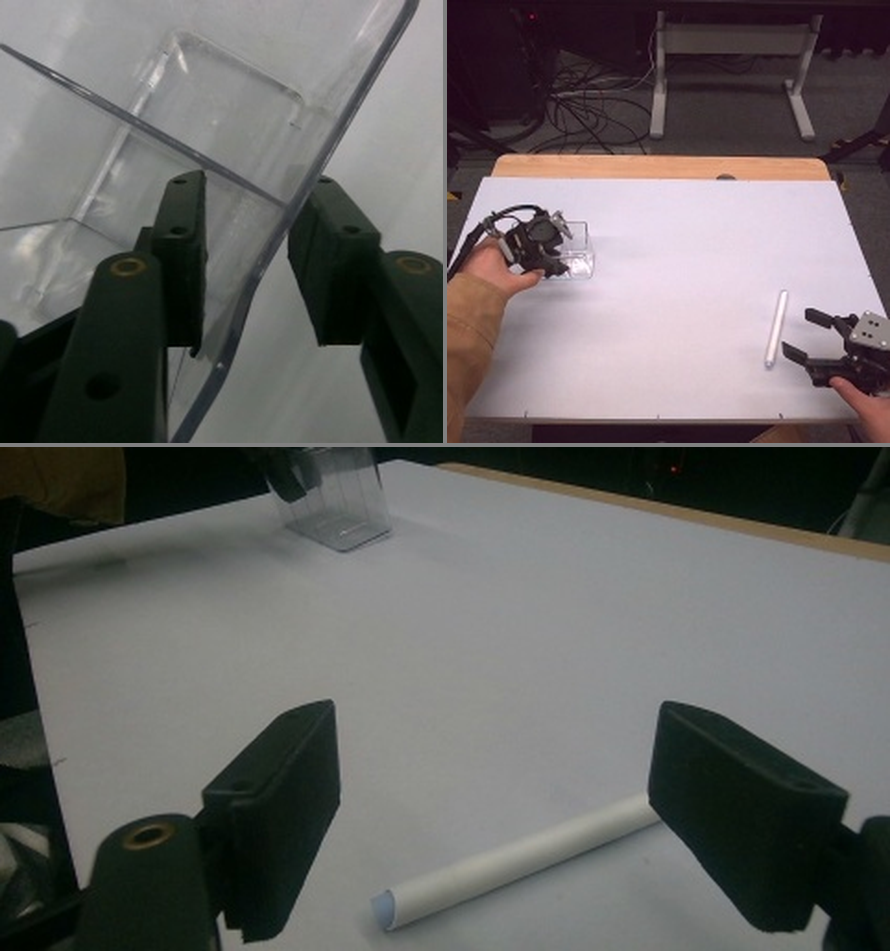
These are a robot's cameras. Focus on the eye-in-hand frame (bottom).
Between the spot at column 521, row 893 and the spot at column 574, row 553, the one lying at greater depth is the spot at column 574, row 553.
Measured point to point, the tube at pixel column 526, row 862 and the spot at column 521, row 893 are 11 millimetres apart.
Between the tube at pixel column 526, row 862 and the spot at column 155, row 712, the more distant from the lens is the spot at column 155, row 712.
